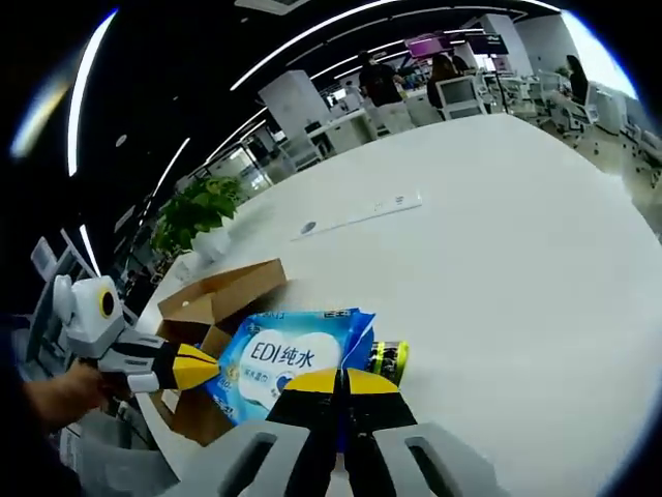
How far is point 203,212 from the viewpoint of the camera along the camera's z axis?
59.7 cm

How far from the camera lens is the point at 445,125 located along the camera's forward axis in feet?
2.025

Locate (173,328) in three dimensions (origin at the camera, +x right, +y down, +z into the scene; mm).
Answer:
(-381, 141, 375)

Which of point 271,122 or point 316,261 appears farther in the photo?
point 271,122

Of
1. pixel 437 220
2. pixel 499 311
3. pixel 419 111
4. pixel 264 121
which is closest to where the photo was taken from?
pixel 499 311

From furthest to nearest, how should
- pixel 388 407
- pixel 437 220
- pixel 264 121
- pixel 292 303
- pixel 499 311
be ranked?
pixel 264 121
pixel 292 303
pixel 437 220
pixel 499 311
pixel 388 407

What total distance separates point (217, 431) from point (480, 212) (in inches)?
18.29

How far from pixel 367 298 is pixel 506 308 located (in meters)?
0.164

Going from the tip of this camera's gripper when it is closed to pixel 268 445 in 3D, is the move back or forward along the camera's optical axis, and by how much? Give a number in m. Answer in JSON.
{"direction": "back", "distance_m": 0.080}

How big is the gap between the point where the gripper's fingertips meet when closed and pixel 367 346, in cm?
1.0

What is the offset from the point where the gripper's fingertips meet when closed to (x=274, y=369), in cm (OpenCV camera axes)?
(-6.3, 2.5, 2.5)

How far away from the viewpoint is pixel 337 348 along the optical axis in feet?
0.467

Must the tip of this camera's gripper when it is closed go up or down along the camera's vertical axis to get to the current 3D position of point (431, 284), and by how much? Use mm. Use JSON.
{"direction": "up", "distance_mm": 35}

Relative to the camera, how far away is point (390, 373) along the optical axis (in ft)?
0.610

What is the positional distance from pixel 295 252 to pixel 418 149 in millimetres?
455

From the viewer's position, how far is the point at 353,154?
2.603ft

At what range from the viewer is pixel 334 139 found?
2685 millimetres

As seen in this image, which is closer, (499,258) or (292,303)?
(499,258)

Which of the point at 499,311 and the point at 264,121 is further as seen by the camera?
the point at 264,121

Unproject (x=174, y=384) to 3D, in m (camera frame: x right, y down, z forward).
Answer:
(-0.149, 0.105, 0.132)

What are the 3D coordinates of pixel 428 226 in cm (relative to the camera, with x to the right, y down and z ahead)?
(13.0, -6.0, 30.4)

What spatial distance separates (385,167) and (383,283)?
1.321ft

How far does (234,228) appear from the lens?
90.4cm

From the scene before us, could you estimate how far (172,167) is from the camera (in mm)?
4099

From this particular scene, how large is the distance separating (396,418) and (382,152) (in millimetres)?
745

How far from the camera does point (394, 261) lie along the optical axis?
289 millimetres

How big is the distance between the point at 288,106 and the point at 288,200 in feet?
16.967
